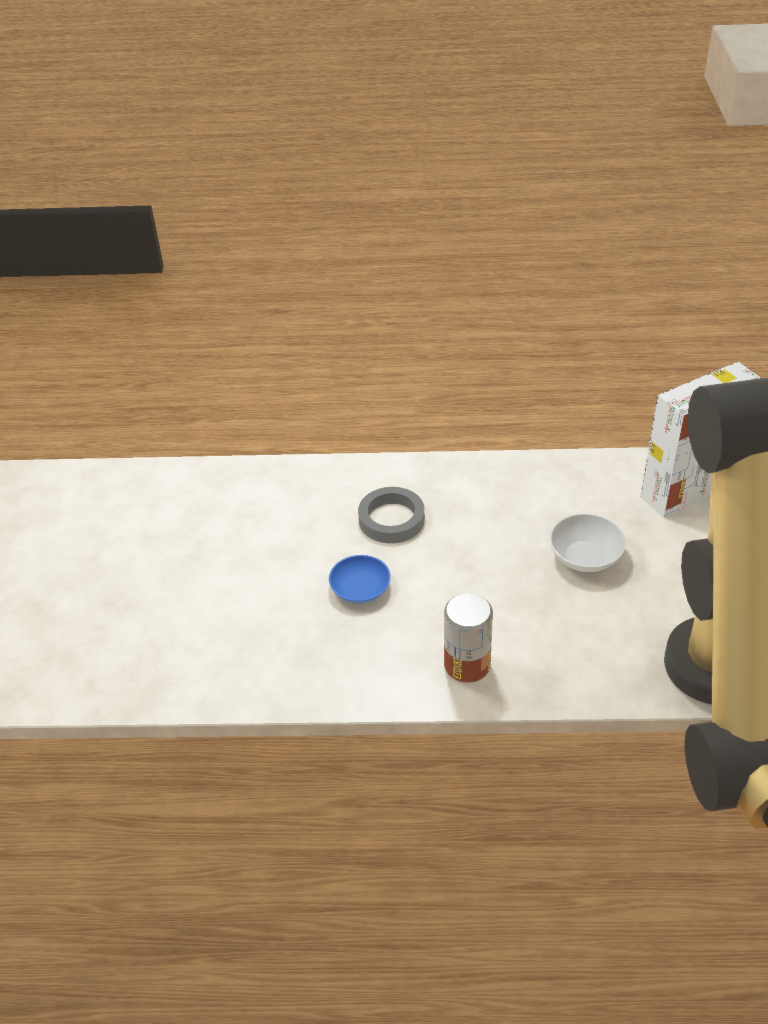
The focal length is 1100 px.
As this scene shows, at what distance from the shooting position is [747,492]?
1.292 m

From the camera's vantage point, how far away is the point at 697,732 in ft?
4.373

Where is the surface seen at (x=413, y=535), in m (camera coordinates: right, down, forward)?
(0.047, 0.038, 1.756)

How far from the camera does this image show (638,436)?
9.413ft

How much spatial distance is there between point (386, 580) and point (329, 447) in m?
1.248

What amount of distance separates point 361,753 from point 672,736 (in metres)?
0.624

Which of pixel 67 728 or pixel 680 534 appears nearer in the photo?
pixel 67 728

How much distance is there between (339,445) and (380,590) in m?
1.259

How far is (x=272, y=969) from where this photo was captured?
74.64 inches

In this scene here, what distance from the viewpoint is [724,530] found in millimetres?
1312

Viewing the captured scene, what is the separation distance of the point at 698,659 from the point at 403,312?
6.627 ft

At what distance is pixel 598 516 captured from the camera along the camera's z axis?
5.651 feet

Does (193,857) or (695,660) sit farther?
(193,857)

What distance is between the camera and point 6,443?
115.93 inches

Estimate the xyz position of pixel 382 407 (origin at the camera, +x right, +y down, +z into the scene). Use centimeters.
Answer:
(-0.4, -28.4, 299.5)

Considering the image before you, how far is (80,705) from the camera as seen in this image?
1545 millimetres

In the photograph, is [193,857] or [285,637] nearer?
[285,637]
